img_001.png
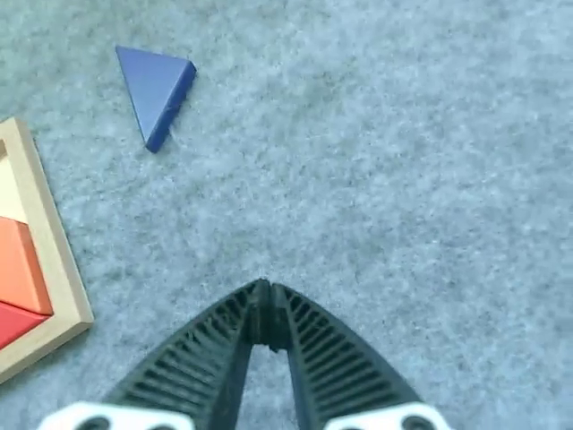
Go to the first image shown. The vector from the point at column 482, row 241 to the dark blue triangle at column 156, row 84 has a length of 0.156 m.
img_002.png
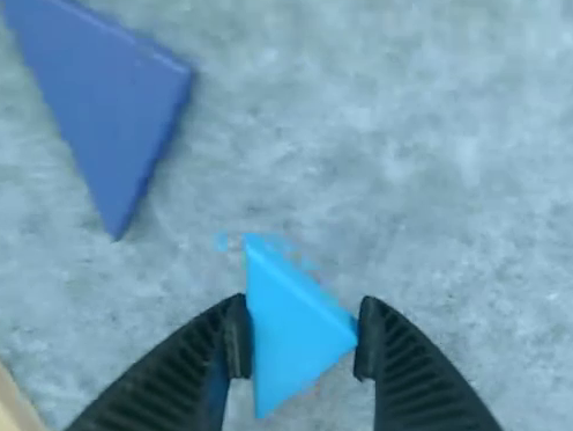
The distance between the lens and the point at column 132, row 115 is 0.116 m.
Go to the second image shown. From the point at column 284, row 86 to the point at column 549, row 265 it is 0.081 m.
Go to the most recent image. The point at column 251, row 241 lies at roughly 0.133 m from the camera.
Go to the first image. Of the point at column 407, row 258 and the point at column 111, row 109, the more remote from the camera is the point at column 111, row 109.
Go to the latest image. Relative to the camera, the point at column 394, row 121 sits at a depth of 0.122 m.
